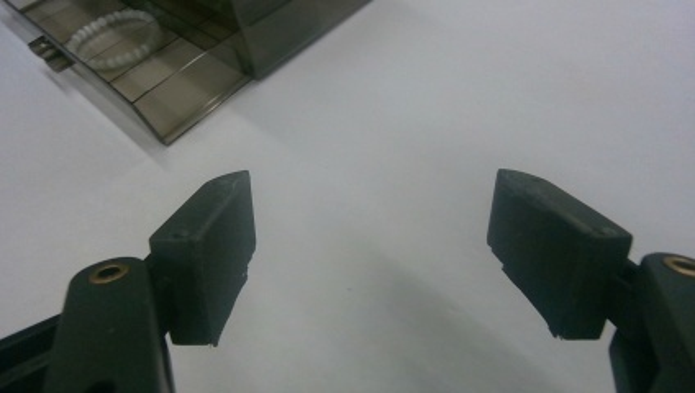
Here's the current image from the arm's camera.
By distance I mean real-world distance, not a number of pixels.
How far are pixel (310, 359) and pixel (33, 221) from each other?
15.4 centimetres.
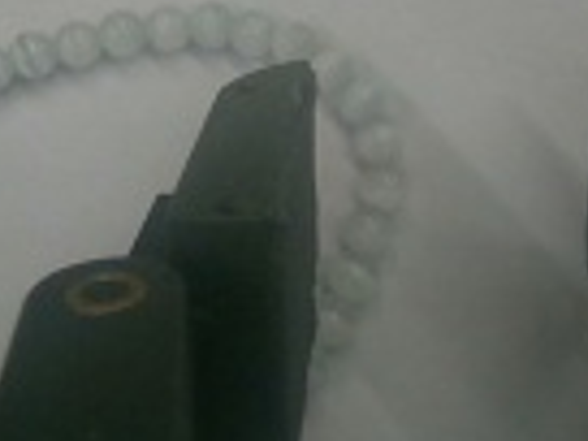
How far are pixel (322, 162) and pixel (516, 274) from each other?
2.7 centimetres.
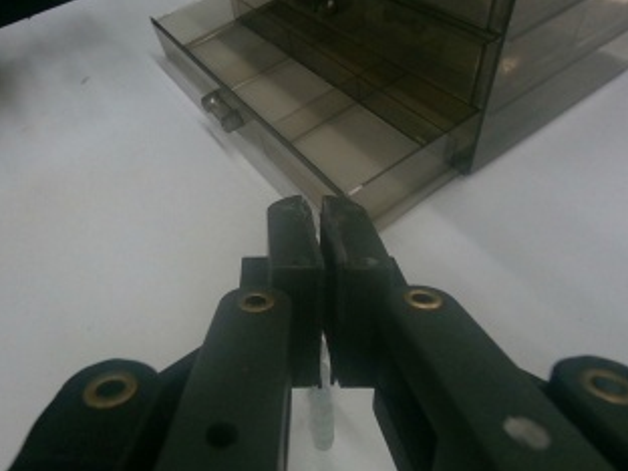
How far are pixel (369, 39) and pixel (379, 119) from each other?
4.3 centimetres.
